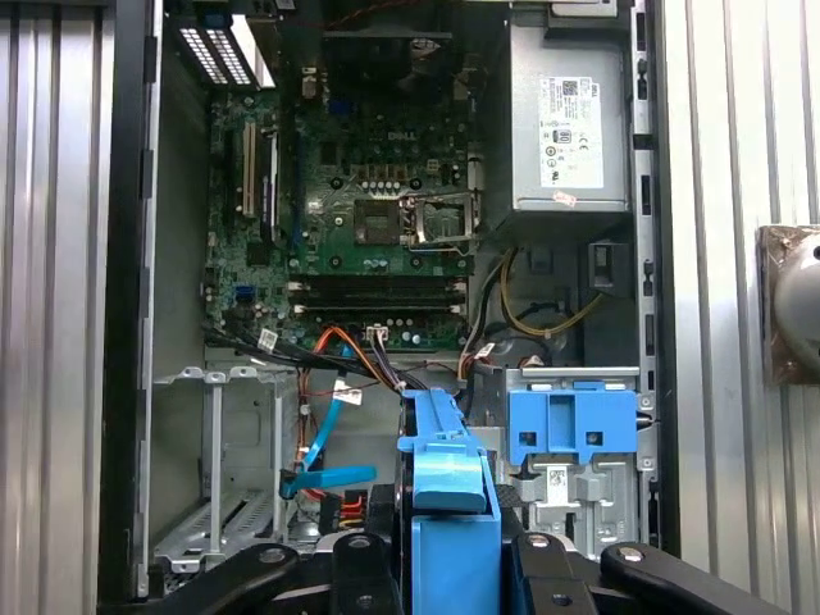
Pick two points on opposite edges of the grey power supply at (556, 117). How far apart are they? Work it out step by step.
Actual span ≈ 13.8 cm
Edges: (555, 236), (558, 40)
Span in pixels = sqrt((558 - 555)^2 + (236 - 40)^2) = 196 px
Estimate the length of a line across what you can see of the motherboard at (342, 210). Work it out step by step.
Actual span ≈ 24.7 cm
Edges: (208, 204), (475, 216)
Span in pixels = sqrt((475 - 208)^2 + (216 - 204)^2) = 267 px
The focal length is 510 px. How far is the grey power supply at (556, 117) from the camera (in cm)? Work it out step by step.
Distance from the camera = focal length * actual span / span in pixels = 510 * 13.8 / 196 = 35.9 cm
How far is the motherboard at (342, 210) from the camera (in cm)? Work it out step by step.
Distance from the camera = focal length * actual span / span in pixels = 510 * 24.7 / 267 = 47.2 cm
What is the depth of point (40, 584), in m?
0.469
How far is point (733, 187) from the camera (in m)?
0.516
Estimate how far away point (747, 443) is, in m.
0.497
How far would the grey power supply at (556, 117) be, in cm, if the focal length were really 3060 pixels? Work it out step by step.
Distance from the camera = focal length * actual span / span in pixels = 3060 * 13.8 / 196 = 215.4 cm
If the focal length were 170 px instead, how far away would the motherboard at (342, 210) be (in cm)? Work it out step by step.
Distance from the camera = focal length * actual span / span in pixels = 170 * 24.7 / 267 = 15.7 cm
